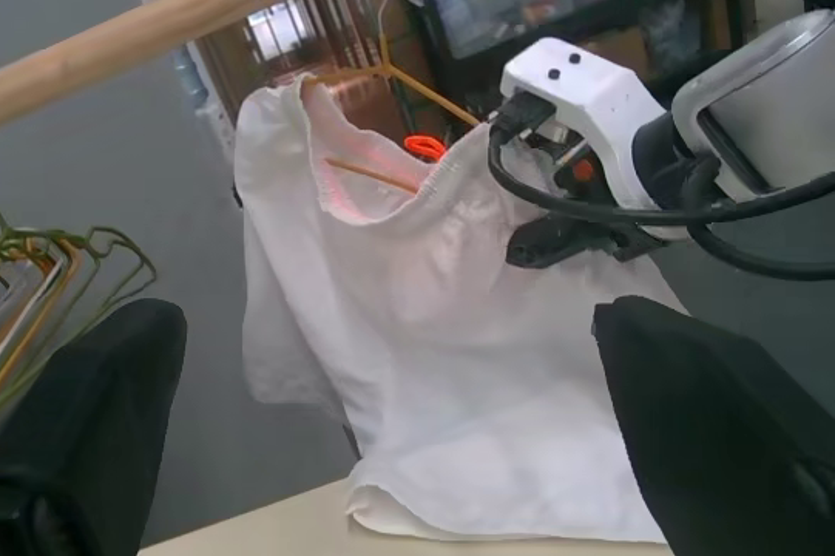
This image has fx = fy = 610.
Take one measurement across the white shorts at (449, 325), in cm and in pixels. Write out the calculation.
True span ≈ 22.9 cm
Opposite edges: (429, 536), (469, 131)
Span in pixels = √((469 - 429)² + (536 - 131)²) = 407 px
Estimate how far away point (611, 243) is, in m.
0.306
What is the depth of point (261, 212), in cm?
46.8
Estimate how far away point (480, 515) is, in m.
0.342
